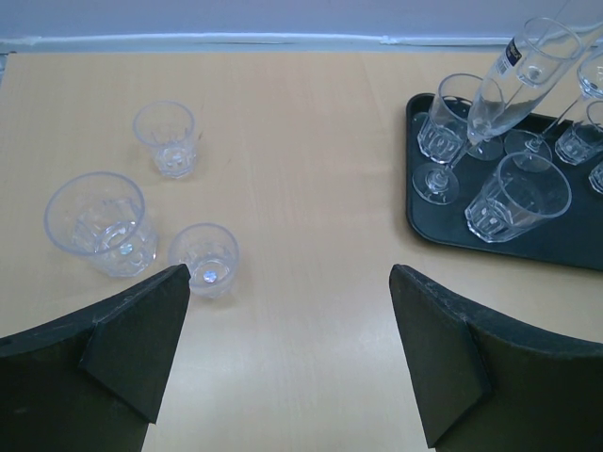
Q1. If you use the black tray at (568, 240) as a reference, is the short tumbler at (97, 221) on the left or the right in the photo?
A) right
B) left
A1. B

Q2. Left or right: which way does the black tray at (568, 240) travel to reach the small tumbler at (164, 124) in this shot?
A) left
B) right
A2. A

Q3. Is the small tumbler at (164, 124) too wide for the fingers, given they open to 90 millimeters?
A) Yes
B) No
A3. B

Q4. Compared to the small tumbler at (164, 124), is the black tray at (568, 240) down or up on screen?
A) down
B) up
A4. A

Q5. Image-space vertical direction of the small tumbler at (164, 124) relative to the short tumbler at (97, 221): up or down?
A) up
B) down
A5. A

